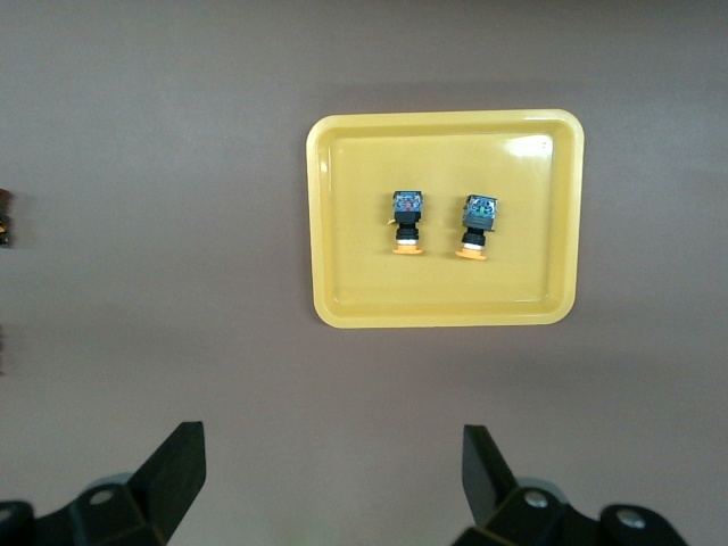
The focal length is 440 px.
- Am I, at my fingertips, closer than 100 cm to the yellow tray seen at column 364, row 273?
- Yes.
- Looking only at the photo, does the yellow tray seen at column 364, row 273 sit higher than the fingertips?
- Yes.
